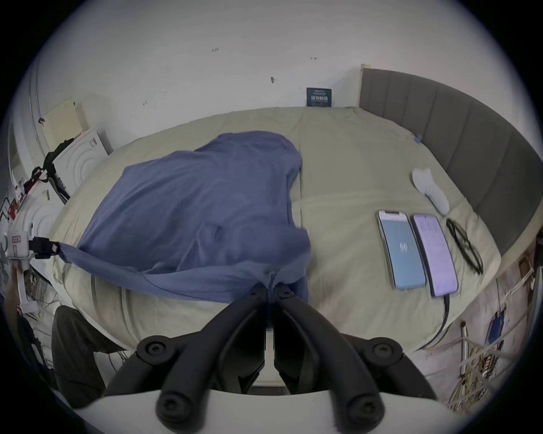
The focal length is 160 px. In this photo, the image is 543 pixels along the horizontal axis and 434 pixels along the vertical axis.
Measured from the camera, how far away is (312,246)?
0.23 m

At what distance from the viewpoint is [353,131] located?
47.2cm

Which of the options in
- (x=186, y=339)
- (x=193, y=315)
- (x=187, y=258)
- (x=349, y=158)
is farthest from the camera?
(x=349, y=158)

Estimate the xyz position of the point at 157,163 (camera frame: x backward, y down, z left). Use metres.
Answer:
(-0.436, -0.182, 0.388)

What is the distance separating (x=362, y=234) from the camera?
9.10 inches

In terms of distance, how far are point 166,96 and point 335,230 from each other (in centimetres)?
135.9

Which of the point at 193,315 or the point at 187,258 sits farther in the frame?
the point at 187,258

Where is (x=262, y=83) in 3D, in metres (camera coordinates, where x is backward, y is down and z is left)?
(-0.803, -0.869, 0.059)

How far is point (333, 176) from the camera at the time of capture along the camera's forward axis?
1.050ft

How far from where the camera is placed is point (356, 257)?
207 mm

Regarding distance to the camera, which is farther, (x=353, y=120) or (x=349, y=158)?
(x=353, y=120)

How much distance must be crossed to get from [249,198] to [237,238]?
0.287ft

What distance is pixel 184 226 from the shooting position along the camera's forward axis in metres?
0.26

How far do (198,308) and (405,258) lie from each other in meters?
0.31

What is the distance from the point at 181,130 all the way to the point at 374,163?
89.9 centimetres

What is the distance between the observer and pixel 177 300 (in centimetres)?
18.1

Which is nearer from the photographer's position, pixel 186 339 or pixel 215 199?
pixel 186 339

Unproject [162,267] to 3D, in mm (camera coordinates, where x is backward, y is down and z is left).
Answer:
(-206, 79, 171)

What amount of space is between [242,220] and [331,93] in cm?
113.0

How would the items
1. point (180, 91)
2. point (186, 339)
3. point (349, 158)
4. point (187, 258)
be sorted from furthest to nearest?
point (180, 91) > point (349, 158) > point (187, 258) > point (186, 339)

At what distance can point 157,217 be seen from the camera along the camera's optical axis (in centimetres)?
27.8

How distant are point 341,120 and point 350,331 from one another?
2.366ft

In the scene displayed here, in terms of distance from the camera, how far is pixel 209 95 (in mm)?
832
